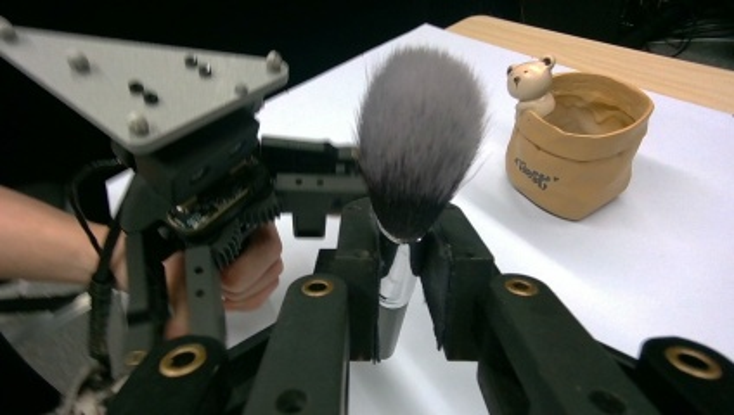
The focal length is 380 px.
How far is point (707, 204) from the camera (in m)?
0.254
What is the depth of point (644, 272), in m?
0.231
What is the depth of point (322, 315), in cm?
6.1
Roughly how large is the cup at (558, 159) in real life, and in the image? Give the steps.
Actual span ≈ 9.8 cm
Edge pixels: (543, 208), (586, 73)
Span in the image = √((586 - 543)² + (208 - 73)²) = 142 px
